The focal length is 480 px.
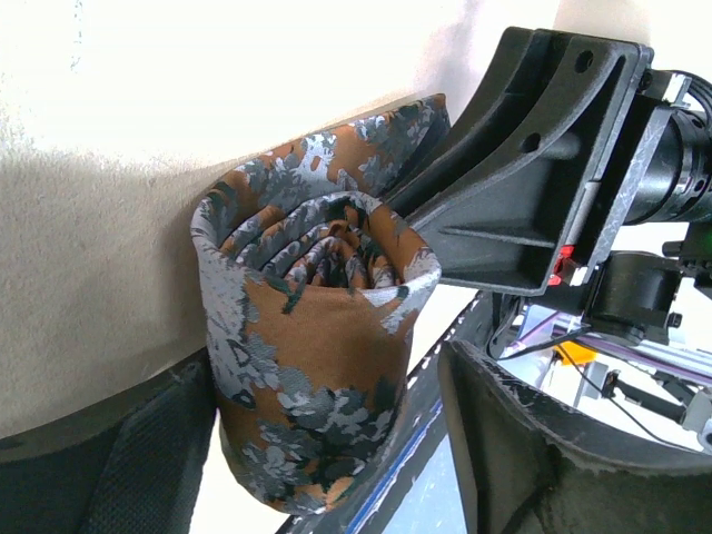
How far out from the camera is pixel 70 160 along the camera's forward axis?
0.11 metres

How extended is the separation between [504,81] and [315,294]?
0.481 feet

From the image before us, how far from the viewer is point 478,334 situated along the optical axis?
0.44 m

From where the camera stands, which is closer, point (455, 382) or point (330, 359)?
point (330, 359)

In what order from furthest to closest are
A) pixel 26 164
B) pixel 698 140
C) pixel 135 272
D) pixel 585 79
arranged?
1. pixel 698 140
2. pixel 585 79
3. pixel 135 272
4. pixel 26 164

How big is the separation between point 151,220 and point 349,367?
0.224 ft

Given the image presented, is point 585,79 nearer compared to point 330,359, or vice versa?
point 330,359

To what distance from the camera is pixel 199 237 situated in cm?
11.8

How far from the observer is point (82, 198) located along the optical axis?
11.6 centimetres

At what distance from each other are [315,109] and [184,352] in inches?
3.81

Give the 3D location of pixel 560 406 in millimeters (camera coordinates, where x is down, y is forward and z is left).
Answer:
(28, 94, -41)

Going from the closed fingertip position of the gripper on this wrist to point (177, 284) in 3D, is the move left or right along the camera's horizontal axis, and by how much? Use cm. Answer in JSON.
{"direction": "left", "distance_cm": 4.9}

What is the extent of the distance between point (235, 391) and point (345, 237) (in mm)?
59

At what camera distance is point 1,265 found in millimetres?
105

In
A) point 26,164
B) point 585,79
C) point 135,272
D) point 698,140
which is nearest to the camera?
point 26,164

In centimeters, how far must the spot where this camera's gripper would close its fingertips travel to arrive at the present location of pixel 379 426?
2.6

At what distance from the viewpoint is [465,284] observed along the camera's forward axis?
0.658ft

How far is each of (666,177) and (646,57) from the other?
0.06 metres

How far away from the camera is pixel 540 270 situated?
7.90 inches

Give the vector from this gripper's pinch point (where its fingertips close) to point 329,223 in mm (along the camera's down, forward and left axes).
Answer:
(-41, 13, 4)

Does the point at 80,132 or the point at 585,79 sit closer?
the point at 80,132

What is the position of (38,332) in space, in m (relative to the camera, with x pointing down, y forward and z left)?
(0.016, 0.116, 0.077)

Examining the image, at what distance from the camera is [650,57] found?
0.16 metres

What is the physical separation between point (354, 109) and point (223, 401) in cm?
12.5

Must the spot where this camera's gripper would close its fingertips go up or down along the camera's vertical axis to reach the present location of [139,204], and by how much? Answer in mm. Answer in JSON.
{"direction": "up", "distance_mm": 43}

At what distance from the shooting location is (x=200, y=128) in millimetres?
138

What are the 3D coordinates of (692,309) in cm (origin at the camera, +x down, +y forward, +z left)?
(3.9, 42.9, -30.9)
